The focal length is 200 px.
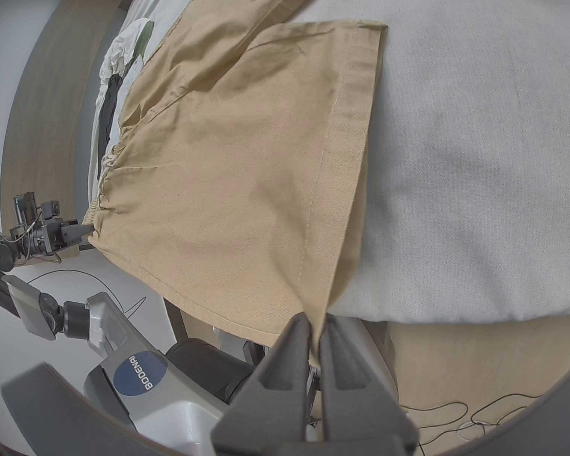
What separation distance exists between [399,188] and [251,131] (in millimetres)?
131

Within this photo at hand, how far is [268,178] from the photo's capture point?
15.4cm

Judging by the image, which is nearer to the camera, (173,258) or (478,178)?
(478,178)

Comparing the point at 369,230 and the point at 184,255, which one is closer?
the point at 369,230

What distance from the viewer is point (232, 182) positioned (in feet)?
0.570

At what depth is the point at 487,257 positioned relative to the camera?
0.299ft

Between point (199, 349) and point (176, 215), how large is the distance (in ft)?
0.912

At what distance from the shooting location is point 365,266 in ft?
0.465

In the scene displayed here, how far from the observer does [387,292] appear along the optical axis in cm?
13.6

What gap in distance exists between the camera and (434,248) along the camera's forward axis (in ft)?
0.367

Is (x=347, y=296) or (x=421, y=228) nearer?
(x=421, y=228)

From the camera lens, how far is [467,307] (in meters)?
0.105

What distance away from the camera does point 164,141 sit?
234mm

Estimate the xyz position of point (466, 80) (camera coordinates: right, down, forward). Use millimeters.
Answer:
(119, -98, 74)

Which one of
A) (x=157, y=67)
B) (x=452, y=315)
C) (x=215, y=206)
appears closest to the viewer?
(x=452, y=315)

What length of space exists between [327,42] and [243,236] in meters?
0.172

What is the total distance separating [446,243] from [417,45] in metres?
0.146

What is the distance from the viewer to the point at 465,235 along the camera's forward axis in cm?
9.8

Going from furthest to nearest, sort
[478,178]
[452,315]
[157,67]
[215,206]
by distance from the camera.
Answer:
[157,67], [215,206], [452,315], [478,178]

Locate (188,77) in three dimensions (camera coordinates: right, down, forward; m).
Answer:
(-0.131, -0.188, 0.198)

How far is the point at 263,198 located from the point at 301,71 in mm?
111

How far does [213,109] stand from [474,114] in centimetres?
23.2

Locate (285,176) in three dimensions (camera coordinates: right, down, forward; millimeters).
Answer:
(0, -39, 145)
